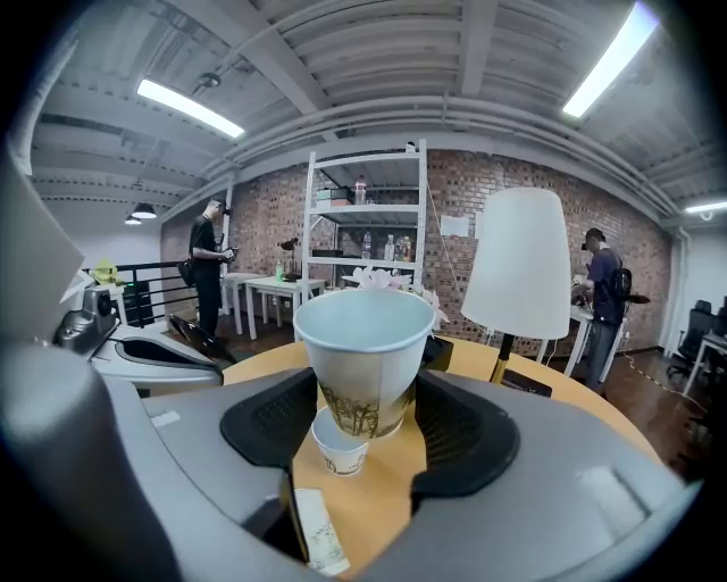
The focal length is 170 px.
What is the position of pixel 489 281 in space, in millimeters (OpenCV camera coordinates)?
(149, -6, 182)

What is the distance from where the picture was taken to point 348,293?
124 mm

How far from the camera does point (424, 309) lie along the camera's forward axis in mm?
104

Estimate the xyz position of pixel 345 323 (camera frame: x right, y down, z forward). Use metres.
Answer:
(-0.015, 0.027, 0.124)

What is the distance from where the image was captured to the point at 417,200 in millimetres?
1674

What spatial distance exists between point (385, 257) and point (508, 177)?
1683 mm

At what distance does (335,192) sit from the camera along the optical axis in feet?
4.245

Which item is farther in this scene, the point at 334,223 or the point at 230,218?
the point at 230,218

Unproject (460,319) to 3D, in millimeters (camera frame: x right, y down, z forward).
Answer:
(1019, 362, 1702)

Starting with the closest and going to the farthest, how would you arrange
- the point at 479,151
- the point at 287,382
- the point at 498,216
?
the point at 287,382, the point at 498,216, the point at 479,151

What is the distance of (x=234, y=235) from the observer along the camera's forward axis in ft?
8.159

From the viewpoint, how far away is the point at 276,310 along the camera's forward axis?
87.55 inches

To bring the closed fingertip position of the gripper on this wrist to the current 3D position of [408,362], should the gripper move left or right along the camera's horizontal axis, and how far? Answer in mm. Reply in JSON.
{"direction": "right", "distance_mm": 28}

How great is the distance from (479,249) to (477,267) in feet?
0.085

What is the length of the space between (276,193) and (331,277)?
1.523 metres

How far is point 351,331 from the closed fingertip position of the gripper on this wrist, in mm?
27

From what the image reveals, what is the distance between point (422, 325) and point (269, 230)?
2.716 meters

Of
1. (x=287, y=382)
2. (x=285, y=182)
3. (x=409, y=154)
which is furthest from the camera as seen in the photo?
(x=285, y=182)

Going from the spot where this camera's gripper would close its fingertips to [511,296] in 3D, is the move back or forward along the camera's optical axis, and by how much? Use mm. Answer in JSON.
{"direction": "forward", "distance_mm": 49}

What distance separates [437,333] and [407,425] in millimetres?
1723

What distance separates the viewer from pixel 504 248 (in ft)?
0.539

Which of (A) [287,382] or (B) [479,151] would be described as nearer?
(A) [287,382]

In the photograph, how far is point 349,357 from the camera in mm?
70

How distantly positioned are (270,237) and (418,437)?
105.70 inches

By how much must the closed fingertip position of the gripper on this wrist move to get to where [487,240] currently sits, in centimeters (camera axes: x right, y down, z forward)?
(16.3, -11.2, 8.3)

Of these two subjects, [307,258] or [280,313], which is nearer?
[307,258]

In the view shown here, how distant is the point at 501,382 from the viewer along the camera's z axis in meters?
0.333
